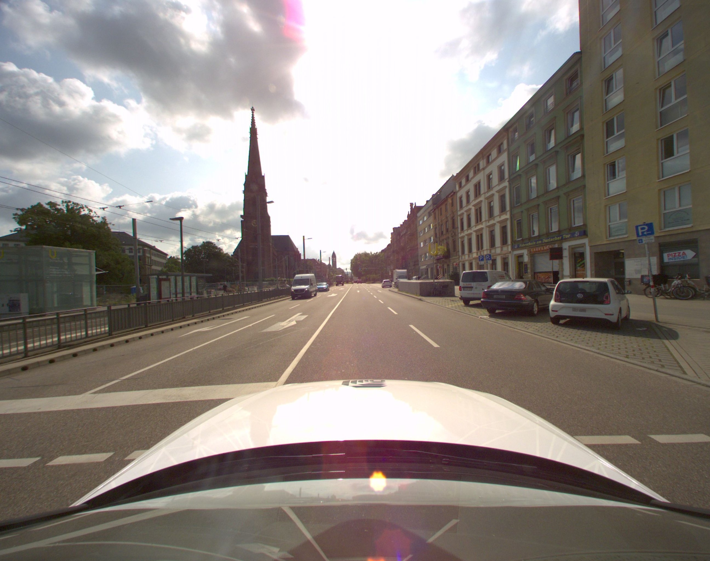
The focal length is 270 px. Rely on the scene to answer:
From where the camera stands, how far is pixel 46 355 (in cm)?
659

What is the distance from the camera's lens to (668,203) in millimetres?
14092

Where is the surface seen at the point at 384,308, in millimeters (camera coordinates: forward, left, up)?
(14750, -1366, -1622)

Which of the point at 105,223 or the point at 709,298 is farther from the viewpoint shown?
the point at 105,223

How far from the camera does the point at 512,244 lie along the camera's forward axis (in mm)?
28126

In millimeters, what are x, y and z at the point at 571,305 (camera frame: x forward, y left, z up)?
(8340, -6634, -834)

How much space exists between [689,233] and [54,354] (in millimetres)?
25279

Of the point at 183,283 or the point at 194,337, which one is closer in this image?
the point at 194,337

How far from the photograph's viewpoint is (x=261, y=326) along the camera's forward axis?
10.3 metres

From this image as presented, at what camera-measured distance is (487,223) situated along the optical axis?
33.1 meters

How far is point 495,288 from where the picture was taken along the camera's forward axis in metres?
11.4

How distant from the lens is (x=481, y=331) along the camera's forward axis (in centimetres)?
773

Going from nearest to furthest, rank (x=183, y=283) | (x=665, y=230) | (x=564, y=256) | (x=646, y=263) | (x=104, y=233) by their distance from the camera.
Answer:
1. (x=665, y=230)
2. (x=646, y=263)
3. (x=564, y=256)
4. (x=183, y=283)
5. (x=104, y=233)

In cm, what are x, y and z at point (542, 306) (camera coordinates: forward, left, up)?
(898, -616, -91)

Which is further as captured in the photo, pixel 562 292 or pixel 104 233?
pixel 104 233

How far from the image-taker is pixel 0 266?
1254cm

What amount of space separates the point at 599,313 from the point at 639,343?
2698 mm

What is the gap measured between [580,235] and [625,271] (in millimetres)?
4224

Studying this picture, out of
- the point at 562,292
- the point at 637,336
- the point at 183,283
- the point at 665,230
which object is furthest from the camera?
the point at 183,283

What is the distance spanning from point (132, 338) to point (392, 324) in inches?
333

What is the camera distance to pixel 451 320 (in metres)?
9.82

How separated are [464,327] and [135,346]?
10.0 metres

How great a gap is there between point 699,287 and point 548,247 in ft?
33.6
